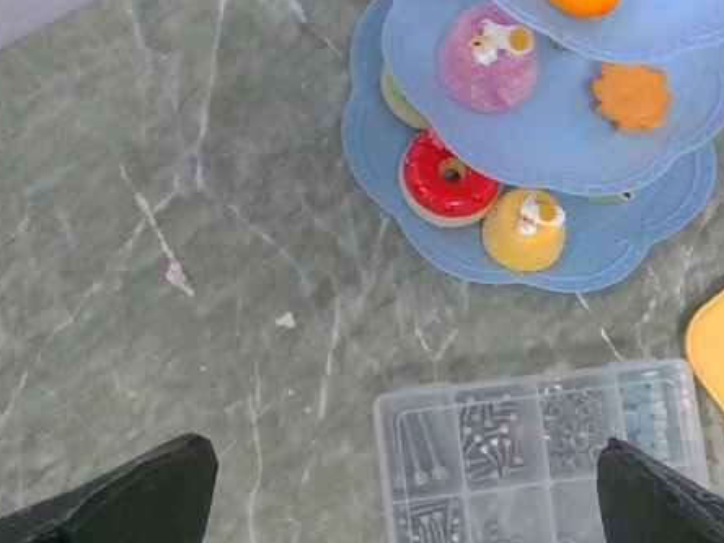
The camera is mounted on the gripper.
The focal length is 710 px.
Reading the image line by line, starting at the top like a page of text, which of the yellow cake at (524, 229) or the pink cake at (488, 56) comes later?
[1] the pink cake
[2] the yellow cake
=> 2
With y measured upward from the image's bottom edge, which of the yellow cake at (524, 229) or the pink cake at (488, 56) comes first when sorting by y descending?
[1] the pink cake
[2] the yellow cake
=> 1
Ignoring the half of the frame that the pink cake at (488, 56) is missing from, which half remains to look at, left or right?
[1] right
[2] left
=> 1
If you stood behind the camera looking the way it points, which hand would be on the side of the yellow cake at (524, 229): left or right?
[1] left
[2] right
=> 2
